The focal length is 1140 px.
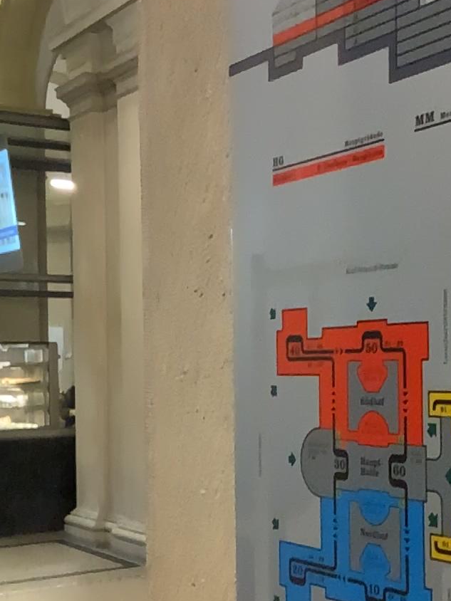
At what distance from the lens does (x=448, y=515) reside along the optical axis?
75cm

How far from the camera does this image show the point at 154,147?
1160mm

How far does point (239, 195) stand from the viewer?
99 centimetres

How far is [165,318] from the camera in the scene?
3.74ft

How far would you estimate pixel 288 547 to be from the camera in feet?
3.02

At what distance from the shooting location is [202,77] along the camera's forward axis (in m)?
1.08

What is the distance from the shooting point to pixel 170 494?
1.12 metres

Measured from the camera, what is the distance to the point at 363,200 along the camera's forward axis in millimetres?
842

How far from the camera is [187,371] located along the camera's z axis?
43.4 inches
